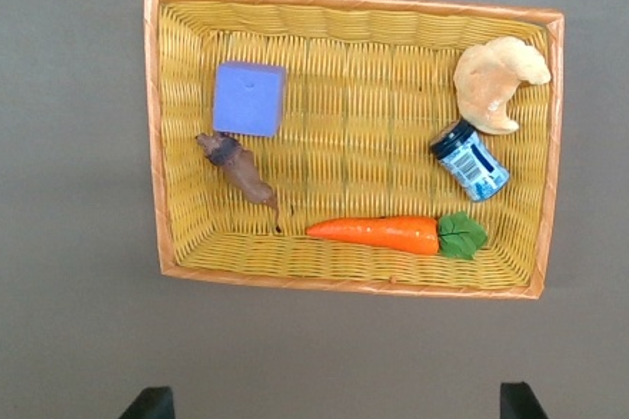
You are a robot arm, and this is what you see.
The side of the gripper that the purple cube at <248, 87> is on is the left.
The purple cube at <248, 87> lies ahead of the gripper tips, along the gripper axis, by 14.8 inches.
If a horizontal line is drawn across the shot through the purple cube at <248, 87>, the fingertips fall below it.
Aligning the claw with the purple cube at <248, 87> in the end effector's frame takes 4.2 inches left and 4.5 inches up.
